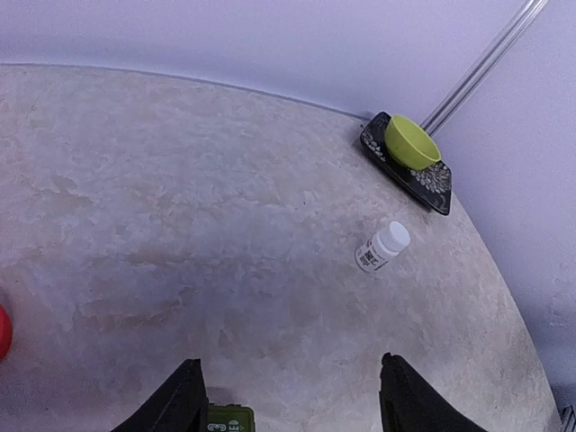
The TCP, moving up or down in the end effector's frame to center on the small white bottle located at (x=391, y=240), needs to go 7 cm down.
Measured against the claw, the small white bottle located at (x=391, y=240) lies right.
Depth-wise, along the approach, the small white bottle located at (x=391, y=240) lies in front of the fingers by 20 cm.
